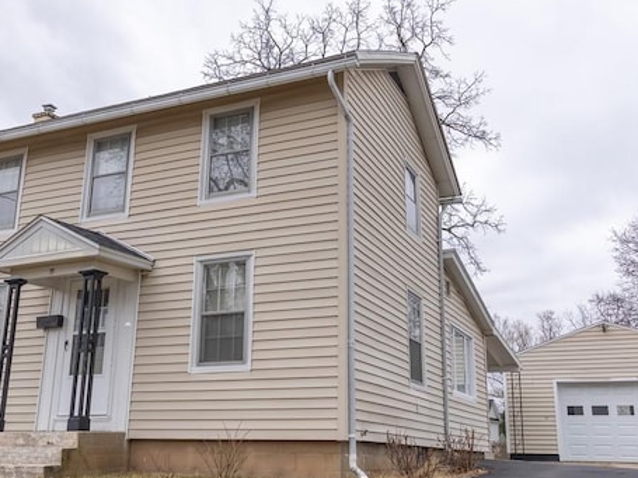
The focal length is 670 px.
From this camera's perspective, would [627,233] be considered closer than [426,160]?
No

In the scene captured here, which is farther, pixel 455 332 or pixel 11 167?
pixel 455 332

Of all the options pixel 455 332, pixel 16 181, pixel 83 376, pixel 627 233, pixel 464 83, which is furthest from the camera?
pixel 627 233

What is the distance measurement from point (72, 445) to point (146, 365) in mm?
1532

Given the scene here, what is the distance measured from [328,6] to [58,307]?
1466 cm

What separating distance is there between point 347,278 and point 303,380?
1.39 metres

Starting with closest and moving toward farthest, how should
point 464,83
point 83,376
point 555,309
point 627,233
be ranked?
point 83,376, point 464,83, point 627,233, point 555,309

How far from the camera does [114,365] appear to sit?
31.2 ft

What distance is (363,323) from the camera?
8830 mm

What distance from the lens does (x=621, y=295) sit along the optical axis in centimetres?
2783

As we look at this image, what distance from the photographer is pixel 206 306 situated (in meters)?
9.31

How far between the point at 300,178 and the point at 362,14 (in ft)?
44.3

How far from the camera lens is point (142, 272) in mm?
9741

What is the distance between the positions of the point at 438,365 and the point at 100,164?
22.7 ft

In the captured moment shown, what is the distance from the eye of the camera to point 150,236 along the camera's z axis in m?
9.95

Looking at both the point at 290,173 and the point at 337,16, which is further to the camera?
the point at 337,16

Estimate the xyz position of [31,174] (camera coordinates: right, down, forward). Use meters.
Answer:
(-4.87, -1.09, 11.24)

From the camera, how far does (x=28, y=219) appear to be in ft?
36.0

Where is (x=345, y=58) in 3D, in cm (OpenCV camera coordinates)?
(35, -241, 893)

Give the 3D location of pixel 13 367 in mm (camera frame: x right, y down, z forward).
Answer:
(-4661, 1966, 10118)

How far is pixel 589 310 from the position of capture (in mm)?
47281

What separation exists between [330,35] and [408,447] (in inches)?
602

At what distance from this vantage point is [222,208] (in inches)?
376
